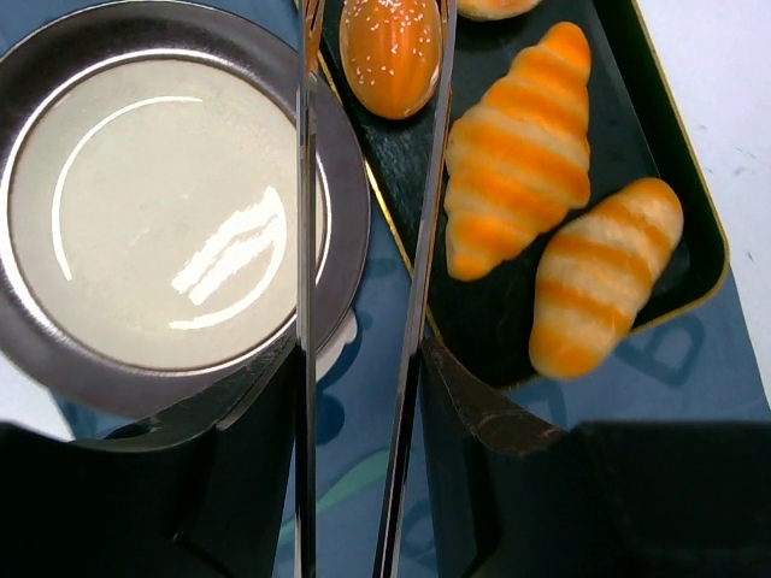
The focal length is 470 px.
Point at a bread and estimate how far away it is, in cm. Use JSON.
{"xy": [600, 265], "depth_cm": 25.0}
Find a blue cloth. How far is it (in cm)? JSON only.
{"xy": [689, 367], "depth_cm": 30.0}
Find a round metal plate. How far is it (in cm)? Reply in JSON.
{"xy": [109, 35], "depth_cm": 25.0}
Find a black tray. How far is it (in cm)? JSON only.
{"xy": [483, 318], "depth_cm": 28.8}
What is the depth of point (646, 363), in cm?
29.9
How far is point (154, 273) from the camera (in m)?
0.269
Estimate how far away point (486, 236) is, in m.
0.256
